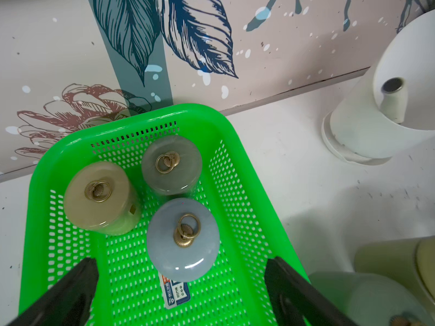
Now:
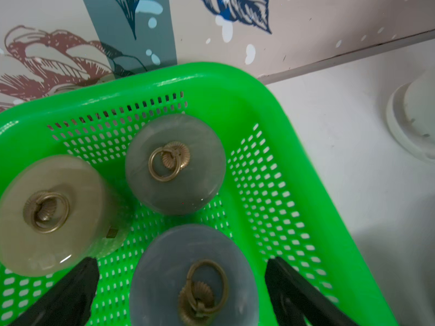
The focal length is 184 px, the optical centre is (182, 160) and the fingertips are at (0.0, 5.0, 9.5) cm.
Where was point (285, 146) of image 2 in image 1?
[237, 152]
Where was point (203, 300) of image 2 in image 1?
[187, 232]
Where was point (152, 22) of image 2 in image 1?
[155, 76]
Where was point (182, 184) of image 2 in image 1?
[175, 175]
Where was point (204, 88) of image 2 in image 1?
[189, 118]
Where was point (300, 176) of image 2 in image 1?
[244, 169]
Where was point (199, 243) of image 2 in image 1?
[184, 205]
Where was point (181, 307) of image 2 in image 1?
[175, 237]
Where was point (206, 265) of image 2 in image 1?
[188, 216]
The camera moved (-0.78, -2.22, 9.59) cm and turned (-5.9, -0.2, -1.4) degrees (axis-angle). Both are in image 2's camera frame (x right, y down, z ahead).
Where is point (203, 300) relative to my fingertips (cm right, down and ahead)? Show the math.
Match in image 1: (187, 232)
Lens distortion: small
Corrected for the turn = (187, 232) rotated by (5.9, 0.2, 1.4) degrees = (186, 211)
Parallax in y = 211 - 300 = -89 px
Pixels from centre = 211 - 160 = 51 px
Depth = (focal length * move down - pixels from centre * move ahead) / parallax = (184 * (-2.22) - 51 * 9.59) / (-89) = (-408.48 - 489.09) / (-89) = -897.57 / (-89) = 10.1 cm
Right of the camera ≈ 1.1 cm
Down from the camera ≈ 7.2 cm
Offset = (right, down, depth) - fingertips = (1.1, 7.2, 10.1) - (0.0, 5.0, 9.5) = (1.1, 2.2, 0.6) cm
Between the fingers? no
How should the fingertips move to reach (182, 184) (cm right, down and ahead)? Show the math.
Match in image 1: (175, 175)
Lens distortion: small
Corrected for the turn = (175, 175) rotated by (5.9, 0.2, 1.4) degrees = (176, 156)
Parallax in y = 156 - 184 = -28 px
Pixels from centre = 156 - 160 = -4 px
Depth = (focal length * move down - pixels from centre * move ahead) / parallax = (184 * (-2.22) - (-4) * 9.59) / (-28) = (-408.48 - (-38.36)) / (-28) = -370.12 / (-28) = 13.2 cm
Right of the camera = (x - centre x) * depth / focal length = (182 - 182) * 13.2 / 184 = 0.0 cm
Down from the camera = (y - centre y) * depth / focal length = (184 - 160) * 13.2 / 184 = 1.7 cm
Offset = (right, down, depth) - fingertips = (0.0, 1.7, 13.2) - (0.0, 5.0, 9.5) = (0.0, -3.3, 3.7) cm
Between the fingers? no
